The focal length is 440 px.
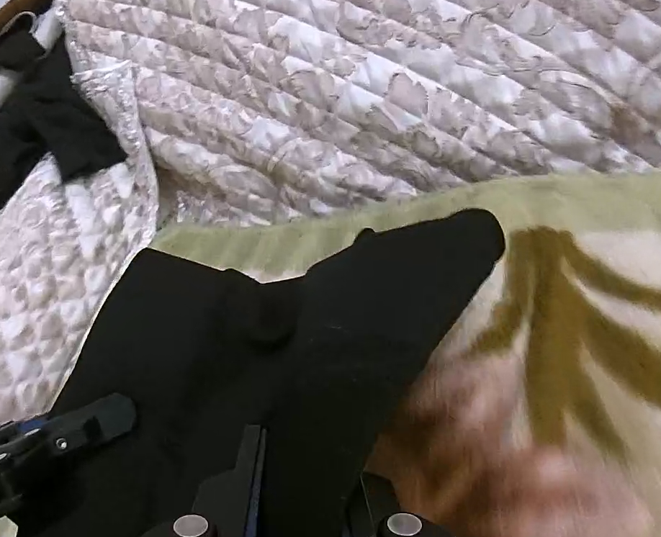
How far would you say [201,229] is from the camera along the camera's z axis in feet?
1.519

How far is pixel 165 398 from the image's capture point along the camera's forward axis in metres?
0.172

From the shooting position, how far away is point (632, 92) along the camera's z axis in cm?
24.7

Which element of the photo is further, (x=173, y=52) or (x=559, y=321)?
(x=173, y=52)

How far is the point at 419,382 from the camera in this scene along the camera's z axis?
0.209m

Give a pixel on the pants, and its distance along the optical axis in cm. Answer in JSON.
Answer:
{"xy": [223, 364], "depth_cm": 18.2}

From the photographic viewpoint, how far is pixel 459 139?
0.332 m

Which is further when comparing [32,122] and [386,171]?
[32,122]

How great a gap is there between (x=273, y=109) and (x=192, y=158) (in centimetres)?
11.2

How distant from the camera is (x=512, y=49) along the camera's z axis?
28.2 centimetres

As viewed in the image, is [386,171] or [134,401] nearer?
[134,401]

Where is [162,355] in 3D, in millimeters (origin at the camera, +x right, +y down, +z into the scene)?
(-74, 37, 183)

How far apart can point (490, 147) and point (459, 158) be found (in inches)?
1.11

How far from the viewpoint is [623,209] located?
0.770ft

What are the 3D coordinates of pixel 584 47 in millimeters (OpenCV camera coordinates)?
(183, -164, 252)

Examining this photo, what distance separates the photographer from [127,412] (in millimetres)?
165

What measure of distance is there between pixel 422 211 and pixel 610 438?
217mm

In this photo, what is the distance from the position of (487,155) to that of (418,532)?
0.313 m
